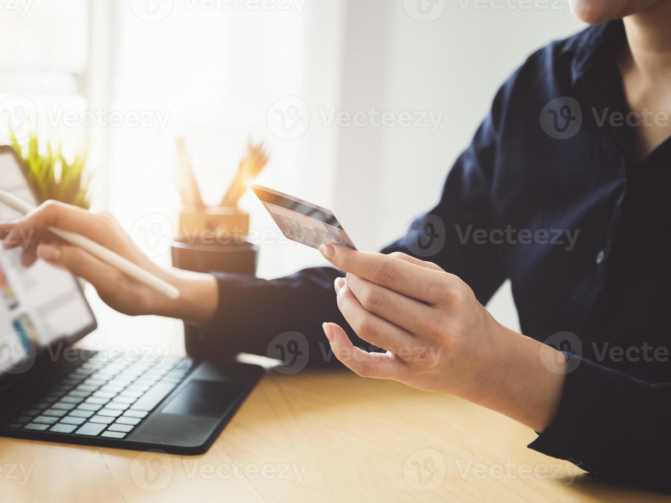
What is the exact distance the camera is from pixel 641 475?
56 cm

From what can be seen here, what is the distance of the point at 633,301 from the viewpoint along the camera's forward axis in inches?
30.2

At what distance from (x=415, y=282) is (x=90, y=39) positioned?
1.62 meters

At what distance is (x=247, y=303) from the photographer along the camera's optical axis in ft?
2.57

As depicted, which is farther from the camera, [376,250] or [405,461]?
[376,250]

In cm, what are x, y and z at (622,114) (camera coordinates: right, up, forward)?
(37, 18, 83)

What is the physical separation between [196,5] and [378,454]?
1534 mm

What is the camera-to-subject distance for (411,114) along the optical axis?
6.24ft

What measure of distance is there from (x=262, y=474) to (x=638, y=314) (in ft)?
1.62

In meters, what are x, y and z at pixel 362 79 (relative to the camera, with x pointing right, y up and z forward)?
(0.09, 0.54, 2.01)

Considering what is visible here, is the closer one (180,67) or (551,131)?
(551,131)

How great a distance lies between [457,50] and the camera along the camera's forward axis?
1.75 meters

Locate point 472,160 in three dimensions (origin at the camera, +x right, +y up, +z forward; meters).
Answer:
(0.21, 0.14, 1.00)

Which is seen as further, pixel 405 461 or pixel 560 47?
pixel 560 47

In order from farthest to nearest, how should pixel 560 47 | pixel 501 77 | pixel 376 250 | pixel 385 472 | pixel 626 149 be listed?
1. pixel 376 250
2. pixel 501 77
3. pixel 560 47
4. pixel 626 149
5. pixel 385 472

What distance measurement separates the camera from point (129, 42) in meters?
1.75

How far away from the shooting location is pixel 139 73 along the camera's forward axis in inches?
69.3

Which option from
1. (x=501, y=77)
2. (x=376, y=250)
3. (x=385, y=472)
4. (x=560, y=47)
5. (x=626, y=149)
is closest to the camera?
(x=385, y=472)

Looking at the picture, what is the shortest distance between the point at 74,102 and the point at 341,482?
157cm

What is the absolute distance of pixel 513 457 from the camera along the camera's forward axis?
23.4 inches

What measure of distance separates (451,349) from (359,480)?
136 millimetres

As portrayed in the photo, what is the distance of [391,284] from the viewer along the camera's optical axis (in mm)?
480

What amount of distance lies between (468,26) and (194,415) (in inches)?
55.8
